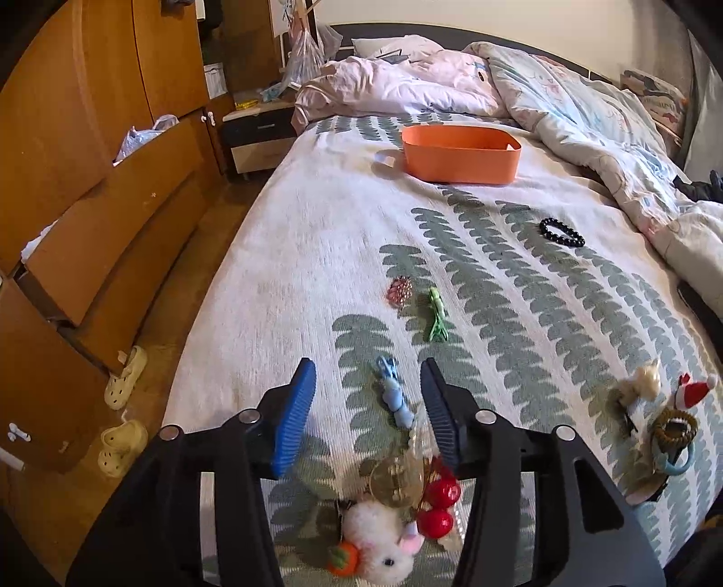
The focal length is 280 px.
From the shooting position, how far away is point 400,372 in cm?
20.5

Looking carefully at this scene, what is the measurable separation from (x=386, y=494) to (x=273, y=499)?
75 mm

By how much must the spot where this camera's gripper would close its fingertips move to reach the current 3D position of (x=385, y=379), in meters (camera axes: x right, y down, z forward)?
(0.016, 0.027, 0.063)

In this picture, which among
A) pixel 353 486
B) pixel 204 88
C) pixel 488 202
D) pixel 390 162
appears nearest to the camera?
pixel 353 486

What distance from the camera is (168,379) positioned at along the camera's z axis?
0.661m

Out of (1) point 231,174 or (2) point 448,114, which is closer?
(2) point 448,114

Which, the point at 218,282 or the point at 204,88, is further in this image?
the point at 204,88

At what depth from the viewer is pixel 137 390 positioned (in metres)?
0.622

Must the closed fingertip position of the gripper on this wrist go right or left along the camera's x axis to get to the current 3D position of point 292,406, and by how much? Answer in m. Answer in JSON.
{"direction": "left", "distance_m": 0.023}

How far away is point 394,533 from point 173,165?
107.4cm

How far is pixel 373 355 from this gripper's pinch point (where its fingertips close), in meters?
0.085

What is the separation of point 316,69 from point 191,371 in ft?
4.145

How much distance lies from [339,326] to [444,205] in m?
0.243

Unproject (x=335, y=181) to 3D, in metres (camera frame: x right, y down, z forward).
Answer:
(-0.044, -0.178, 0.412)

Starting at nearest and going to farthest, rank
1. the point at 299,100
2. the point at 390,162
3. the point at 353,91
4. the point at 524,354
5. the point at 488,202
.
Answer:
the point at 524,354 < the point at 488,202 < the point at 390,162 < the point at 353,91 < the point at 299,100

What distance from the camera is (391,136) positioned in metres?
0.581

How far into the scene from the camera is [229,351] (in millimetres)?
225

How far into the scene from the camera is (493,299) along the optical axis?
0.814 feet

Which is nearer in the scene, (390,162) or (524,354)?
(524,354)

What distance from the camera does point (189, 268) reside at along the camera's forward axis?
3.186 feet

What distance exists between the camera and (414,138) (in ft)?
1.501

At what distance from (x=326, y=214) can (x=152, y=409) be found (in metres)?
0.757

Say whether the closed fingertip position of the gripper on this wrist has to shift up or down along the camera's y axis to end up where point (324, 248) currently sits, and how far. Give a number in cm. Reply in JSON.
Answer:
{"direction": "up", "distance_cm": 8.5}

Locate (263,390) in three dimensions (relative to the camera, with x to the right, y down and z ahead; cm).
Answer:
(-7.6, 7.3, 19.5)

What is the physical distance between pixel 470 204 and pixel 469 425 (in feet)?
1.119

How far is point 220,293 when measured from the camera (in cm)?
28.2

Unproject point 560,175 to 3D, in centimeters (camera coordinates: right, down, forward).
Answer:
(41.9, -25.3, 44.5)
